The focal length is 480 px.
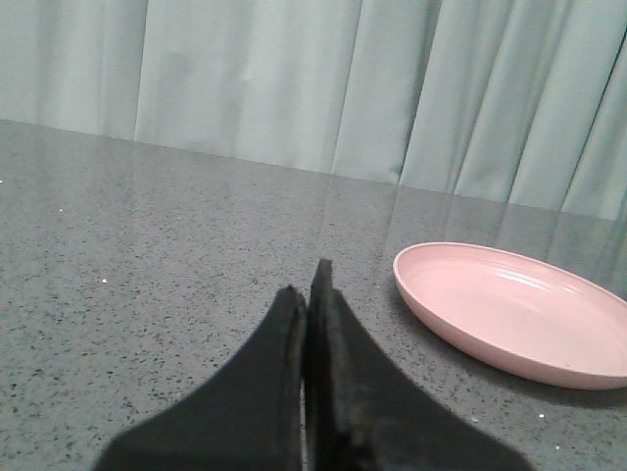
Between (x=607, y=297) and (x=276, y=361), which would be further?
(x=607, y=297)

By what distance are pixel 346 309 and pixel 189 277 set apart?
28.4 cm

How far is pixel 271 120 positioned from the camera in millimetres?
760

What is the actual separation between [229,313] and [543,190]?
66.5cm

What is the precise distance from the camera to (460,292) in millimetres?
411

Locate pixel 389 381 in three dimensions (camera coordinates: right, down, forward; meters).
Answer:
(0.011, 0.025, 0.073)

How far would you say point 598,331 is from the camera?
1.249 feet

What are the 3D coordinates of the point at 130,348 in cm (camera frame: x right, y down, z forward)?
(-10.4, 7.6, 27.3)

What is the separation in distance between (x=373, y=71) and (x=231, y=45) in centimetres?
21.7

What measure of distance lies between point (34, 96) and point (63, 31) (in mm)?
110

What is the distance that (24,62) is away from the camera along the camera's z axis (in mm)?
721

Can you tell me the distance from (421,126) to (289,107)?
21.0 centimetres

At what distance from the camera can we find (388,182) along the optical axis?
795 mm

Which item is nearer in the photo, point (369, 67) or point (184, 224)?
point (184, 224)

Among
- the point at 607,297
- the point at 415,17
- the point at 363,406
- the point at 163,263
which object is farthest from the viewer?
the point at 415,17

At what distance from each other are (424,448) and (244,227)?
1.443 ft

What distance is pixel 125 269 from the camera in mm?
361

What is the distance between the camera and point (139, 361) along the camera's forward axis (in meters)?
0.264

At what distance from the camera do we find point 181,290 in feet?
1.125

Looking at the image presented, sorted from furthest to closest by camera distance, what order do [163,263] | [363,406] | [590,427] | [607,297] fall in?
[607,297] → [163,263] → [590,427] → [363,406]

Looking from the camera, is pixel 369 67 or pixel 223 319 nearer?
pixel 223 319

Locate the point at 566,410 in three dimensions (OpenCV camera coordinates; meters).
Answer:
(0.149, 0.116, 0.286)

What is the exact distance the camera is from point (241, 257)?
415 mm
